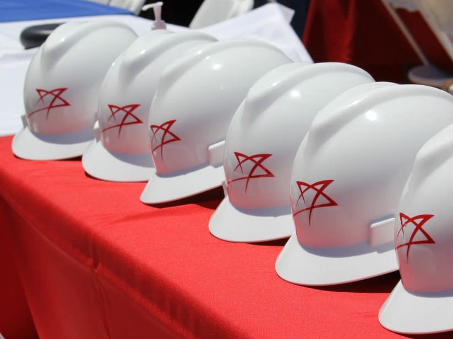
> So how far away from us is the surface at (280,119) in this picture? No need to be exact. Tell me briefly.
It's roughly 116 cm from the lens.
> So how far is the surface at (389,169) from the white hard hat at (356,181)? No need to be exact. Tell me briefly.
About 3 cm apart.
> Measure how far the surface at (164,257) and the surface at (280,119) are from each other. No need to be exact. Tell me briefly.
It's about 20 cm.
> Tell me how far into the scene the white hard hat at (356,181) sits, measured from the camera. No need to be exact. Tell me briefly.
Maybe 104 cm.
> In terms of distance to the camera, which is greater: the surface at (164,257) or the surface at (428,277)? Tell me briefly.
The surface at (164,257), by depth.
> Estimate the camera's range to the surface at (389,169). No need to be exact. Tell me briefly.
Looks like 103 cm.
